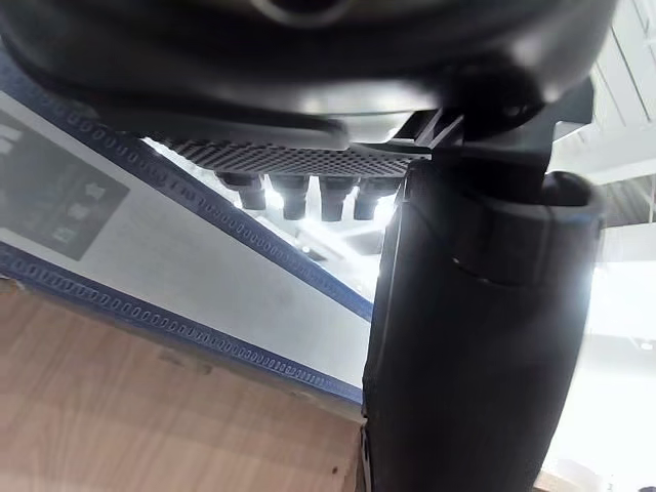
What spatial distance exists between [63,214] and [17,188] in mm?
16

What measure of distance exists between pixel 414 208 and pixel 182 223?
127 millimetres

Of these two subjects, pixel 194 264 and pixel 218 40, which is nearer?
pixel 218 40

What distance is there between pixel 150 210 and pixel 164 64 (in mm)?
109

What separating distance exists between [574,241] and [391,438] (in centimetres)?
4.9

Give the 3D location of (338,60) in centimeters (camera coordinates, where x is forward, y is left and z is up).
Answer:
(4.2, 0.0, 2.7)

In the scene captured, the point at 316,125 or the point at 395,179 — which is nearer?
the point at 316,125

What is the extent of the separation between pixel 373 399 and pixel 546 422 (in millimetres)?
34

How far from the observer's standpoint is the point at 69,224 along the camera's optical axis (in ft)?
0.39

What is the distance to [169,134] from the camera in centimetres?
6.0

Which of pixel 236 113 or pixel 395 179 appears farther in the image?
pixel 395 179

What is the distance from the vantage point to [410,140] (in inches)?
3.05

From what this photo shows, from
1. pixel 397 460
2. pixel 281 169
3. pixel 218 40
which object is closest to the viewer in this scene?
pixel 218 40

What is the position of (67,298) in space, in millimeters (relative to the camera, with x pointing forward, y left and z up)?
(122, 108, -14)

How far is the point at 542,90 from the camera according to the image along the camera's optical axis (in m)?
0.04

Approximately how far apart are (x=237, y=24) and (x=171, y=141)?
3.8 cm

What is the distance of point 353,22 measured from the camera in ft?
0.12

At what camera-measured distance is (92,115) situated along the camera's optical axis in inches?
2.02

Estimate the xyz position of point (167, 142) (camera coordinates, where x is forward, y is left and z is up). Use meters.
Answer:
(0.067, 0.038, 0.026)

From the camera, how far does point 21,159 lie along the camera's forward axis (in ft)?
0.36

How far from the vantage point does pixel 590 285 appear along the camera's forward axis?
4.2 cm

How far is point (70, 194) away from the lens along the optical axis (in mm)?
120

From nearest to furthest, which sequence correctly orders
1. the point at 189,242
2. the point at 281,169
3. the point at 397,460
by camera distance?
1. the point at 397,460
2. the point at 281,169
3. the point at 189,242
